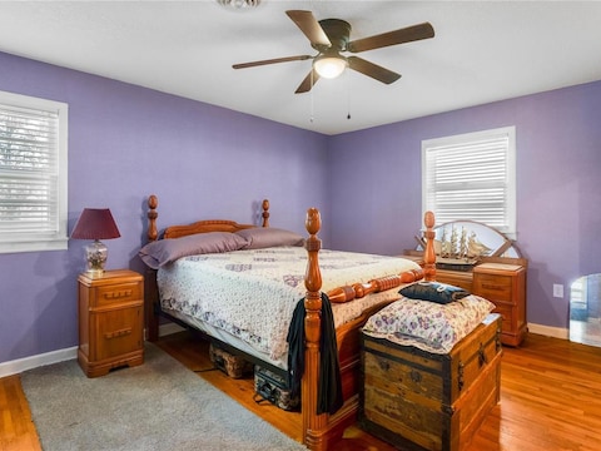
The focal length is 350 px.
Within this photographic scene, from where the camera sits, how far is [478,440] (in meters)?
2.01

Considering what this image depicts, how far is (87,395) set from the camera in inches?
94.0

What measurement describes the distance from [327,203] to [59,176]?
11.7 feet

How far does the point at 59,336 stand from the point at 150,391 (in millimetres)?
1136

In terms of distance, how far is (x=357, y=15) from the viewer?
2.21 m

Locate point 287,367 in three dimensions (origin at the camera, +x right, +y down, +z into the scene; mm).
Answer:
(-77, 813, 2010)

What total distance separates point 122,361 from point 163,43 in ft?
8.09

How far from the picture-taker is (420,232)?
4490mm

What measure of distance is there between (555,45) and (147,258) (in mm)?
3752

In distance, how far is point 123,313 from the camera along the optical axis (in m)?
2.77

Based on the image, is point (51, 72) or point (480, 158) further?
point (480, 158)

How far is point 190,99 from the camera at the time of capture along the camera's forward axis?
12.4ft

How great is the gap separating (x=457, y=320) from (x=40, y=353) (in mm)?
3172

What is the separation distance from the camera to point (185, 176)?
3.76m

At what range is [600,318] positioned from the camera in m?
3.45

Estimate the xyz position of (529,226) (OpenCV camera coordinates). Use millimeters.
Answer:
(2374, 6, 3725)

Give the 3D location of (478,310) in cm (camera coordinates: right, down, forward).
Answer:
(107, 51, 214)

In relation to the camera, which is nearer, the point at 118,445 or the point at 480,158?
the point at 118,445

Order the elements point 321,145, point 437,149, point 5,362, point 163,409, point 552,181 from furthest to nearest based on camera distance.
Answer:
point 321,145 > point 437,149 > point 552,181 > point 5,362 > point 163,409

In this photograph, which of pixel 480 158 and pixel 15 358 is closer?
pixel 15 358

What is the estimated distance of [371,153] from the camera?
4.99m

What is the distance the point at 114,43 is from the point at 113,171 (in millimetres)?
1136

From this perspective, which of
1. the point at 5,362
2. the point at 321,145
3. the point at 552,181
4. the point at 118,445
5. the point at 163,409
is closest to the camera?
the point at 118,445
